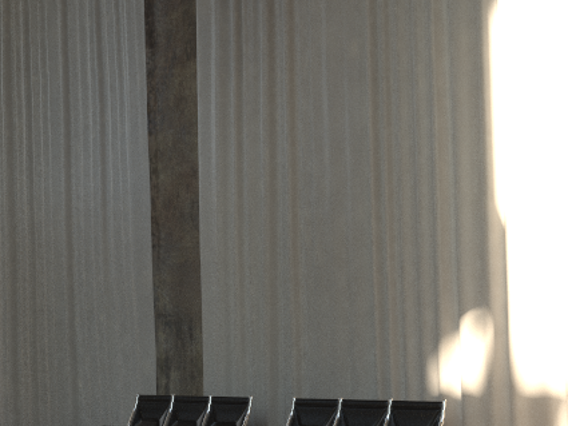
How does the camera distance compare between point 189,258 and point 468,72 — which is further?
point 189,258

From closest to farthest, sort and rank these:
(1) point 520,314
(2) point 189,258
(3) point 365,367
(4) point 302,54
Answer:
(1) point 520,314, (3) point 365,367, (4) point 302,54, (2) point 189,258

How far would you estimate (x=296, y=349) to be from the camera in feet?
38.7

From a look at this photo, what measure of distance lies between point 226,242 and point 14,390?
14.9 ft

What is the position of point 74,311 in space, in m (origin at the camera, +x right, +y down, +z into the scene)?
(-2.54, 1.22, 14.76)

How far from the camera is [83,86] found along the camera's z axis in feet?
48.6

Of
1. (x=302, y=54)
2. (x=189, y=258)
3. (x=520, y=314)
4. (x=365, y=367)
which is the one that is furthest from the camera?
(x=189, y=258)

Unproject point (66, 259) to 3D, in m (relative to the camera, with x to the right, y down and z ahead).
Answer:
(-2.63, 0.59, 14.79)

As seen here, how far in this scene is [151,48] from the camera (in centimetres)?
1410

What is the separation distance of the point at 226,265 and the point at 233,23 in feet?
8.38

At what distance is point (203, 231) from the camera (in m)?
13.0

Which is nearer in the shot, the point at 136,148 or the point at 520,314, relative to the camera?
the point at 520,314

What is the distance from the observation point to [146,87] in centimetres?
1390

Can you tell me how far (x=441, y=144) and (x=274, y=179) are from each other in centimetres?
226

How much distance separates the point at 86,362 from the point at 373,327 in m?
4.79

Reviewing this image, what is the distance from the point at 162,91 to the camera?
45.7 ft

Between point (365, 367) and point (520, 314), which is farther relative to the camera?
point (365, 367)

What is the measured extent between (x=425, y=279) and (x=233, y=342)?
2849 millimetres

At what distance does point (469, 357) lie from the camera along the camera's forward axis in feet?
33.4

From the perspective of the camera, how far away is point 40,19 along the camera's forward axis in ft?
51.0

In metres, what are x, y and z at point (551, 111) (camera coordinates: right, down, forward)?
(2.24, -0.86, 9.74)

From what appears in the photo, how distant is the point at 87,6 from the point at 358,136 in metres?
4.91

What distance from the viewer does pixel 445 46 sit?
10669 mm
